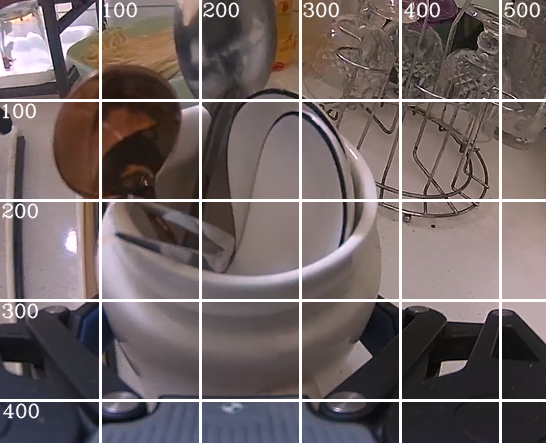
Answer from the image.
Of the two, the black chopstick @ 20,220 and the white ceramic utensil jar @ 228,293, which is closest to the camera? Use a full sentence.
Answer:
Looking at the black chopstick @ 20,220 and the white ceramic utensil jar @ 228,293, the camera sits closer to the white ceramic utensil jar.
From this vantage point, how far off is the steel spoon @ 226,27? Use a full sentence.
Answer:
The steel spoon @ 226,27 is at a depth of 3.3 inches.
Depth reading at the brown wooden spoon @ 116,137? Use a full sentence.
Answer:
Relative to the camera, the brown wooden spoon @ 116,137 sits at a depth of 2.6 inches.
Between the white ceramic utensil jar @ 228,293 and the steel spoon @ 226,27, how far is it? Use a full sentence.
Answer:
The straight-line distance between the steel spoon @ 226,27 and the white ceramic utensil jar @ 228,293 is 2.4 inches.
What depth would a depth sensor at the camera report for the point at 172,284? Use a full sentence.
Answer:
The estimated depth of the point at 172,284 from the camera is 2.8 inches.
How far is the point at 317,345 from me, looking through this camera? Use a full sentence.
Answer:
The camera's distance to the point at 317,345 comes out to 3.2 inches.
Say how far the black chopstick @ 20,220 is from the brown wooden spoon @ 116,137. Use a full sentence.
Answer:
The black chopstick @ 20,220 and the brown wooden spoon @ 116,137 are 8.4 inches apart.
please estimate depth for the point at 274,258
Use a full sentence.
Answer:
The point at 274,258 lies at roughly 3.4 inches from the camera.
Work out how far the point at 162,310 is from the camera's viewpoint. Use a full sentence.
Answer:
Relative to the camera, the point at 162,310 sits at a depth of 2.9 inches.
